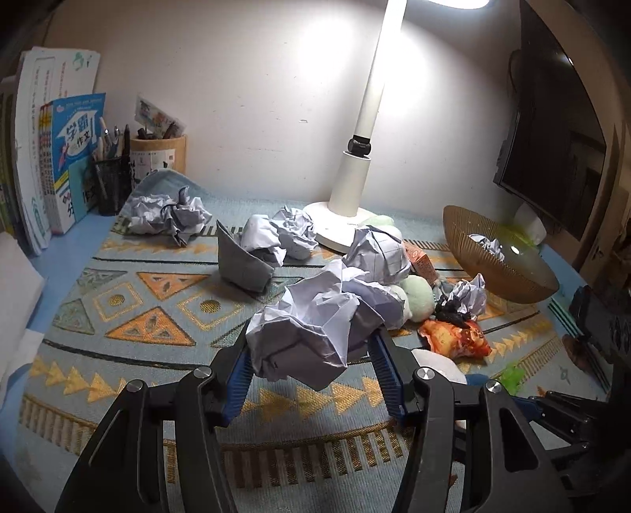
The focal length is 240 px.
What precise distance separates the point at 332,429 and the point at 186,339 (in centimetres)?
12.9

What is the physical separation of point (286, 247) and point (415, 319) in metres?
0.159

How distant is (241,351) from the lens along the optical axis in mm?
88

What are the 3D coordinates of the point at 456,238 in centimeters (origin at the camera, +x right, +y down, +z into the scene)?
(21.4, -3.8, 31.4)

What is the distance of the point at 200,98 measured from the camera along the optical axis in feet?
0.966

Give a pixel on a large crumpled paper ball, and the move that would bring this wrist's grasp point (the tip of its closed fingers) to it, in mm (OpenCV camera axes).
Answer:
(319, 323), offset (3, -11, -38)

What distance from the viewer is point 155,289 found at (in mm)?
201

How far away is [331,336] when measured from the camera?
0.087 metres

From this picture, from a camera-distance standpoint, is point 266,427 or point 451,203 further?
point 451,203

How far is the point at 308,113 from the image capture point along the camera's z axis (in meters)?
0.350

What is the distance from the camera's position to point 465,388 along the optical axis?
6.6 centimetres

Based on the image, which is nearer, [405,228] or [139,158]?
[139,158]

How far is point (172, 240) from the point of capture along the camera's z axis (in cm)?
27.1

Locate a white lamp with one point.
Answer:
(355, 177)

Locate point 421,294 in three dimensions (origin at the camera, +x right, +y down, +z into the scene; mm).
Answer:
(110, 31, 226)

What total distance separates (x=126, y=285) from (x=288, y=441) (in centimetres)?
20.8

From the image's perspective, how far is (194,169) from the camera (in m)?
0.358

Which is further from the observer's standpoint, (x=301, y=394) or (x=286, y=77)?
(x=286, y=77)

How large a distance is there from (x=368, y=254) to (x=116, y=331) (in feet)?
0.781

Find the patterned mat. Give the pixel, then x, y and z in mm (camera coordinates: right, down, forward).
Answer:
(157, 315), at (-136, 46, 177)
